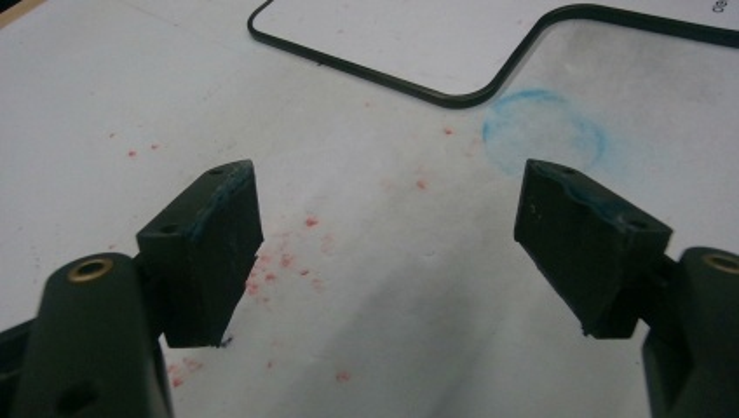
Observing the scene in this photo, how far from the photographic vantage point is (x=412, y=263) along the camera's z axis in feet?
0.437

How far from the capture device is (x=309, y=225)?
149 millimetres

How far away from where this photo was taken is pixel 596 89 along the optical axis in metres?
0.158

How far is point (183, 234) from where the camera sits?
0.245 feet

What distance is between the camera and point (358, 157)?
0.532ft

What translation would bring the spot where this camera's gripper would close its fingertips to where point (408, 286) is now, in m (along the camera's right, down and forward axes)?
(0.009, 0.031, 0.022)

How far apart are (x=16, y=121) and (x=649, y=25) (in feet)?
1.128

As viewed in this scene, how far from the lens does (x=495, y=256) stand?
12.9 cm

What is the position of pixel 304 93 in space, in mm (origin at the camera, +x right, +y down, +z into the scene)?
(-33, -58, 190)

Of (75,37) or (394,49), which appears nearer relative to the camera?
(394,49)

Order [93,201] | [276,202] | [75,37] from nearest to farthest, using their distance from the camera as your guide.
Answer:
[276,202] < [93,201] < [75,37]

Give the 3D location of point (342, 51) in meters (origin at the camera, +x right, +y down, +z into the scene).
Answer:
(-0.014, -0.082, 0.197)

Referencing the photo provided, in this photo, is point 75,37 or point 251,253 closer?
point 251,253

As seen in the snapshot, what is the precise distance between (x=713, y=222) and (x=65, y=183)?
0.273 m

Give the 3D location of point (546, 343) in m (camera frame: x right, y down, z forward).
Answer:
(0.053, 0.040, 0.112)

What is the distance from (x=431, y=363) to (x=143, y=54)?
0.250 m

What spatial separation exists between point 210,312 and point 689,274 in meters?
0.091

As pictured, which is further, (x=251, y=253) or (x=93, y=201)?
(x=93, y=201)

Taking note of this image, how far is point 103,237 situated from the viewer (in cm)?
16.6

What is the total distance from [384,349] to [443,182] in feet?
0.218

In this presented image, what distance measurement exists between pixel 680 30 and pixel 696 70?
23 millimetres

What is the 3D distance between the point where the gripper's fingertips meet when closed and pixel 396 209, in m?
0.039

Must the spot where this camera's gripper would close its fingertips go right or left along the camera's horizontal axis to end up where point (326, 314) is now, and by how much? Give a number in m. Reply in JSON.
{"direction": "left", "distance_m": 0.019}

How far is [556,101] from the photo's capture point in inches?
6.23

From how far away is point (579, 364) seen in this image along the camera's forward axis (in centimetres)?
10.8

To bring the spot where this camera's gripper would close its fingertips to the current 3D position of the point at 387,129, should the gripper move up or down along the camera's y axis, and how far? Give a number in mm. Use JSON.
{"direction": "up", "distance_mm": 31}

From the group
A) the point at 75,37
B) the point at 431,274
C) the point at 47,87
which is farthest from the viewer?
the point at 75,37
